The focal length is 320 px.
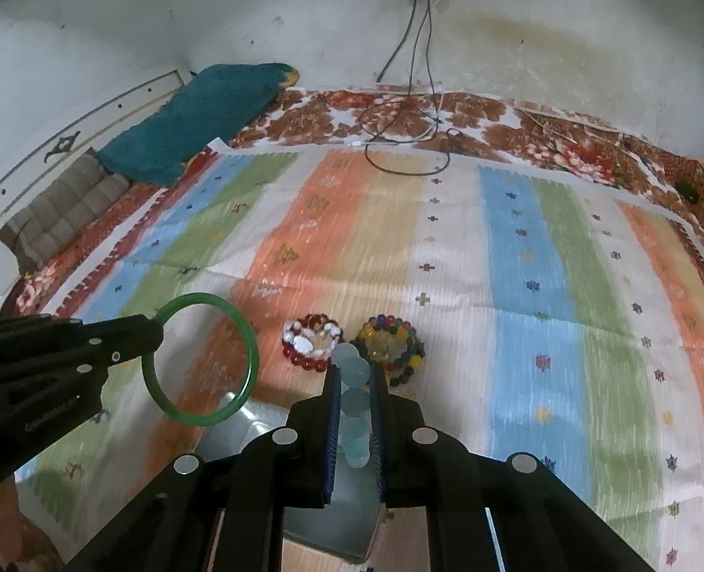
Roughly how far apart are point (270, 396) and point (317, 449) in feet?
0.786

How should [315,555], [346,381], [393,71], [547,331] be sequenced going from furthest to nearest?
[393,71] → [547,331] → [315,555] → [346,381]

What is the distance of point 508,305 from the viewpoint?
13.55 inches

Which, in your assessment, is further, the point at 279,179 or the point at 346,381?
the point at 279,179

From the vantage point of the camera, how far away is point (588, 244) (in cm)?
42.1

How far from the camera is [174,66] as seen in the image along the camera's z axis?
880 millimetres

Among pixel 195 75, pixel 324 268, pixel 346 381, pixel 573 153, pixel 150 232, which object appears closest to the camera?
pixel 346 381

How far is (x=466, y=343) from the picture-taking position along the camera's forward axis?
0.315 metres

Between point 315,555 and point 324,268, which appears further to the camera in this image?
point 324,268

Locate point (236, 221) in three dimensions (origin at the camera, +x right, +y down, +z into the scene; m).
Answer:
(-0.193, -0.108, 0.503)

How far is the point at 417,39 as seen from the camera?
28.42 inches

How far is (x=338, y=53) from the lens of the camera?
0.821 metres

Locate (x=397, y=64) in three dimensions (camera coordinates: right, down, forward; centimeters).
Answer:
(13.5, -68.0, 80.2)

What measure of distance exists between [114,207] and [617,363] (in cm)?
100.8

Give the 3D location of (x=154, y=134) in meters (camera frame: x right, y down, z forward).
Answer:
(-0.537, -0.418, 0.676)

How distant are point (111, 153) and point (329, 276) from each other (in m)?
0.800

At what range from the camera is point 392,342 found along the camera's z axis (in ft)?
1.077

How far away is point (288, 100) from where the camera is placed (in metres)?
0.886

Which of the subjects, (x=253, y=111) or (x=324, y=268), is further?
(x=253, y=111)

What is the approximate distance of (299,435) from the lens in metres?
0.075

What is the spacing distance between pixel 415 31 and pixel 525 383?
0.947 meters

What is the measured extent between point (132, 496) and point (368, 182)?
57.5 centimetres

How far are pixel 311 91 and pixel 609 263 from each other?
963 mm
